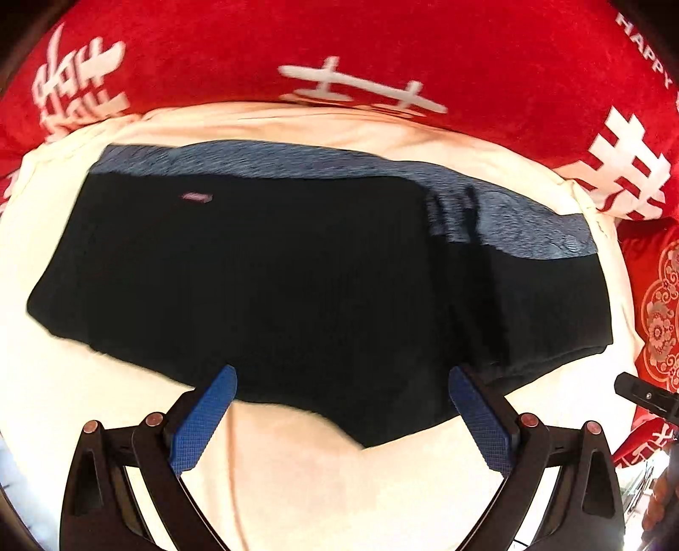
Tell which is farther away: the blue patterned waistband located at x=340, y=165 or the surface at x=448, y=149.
the surface at x=448, y=149
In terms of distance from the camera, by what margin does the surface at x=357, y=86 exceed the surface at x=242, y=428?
2.2 centimeters
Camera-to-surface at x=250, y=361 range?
14.1 centimeters
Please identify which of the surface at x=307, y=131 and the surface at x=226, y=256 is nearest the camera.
the surface at x=226, y=256
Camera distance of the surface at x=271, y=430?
14.5 centimeters
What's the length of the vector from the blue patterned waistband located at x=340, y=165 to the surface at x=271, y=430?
19.4 centimeters
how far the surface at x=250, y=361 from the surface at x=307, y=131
19.1 centimeters
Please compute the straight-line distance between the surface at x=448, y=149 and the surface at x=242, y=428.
29.1 centimeters
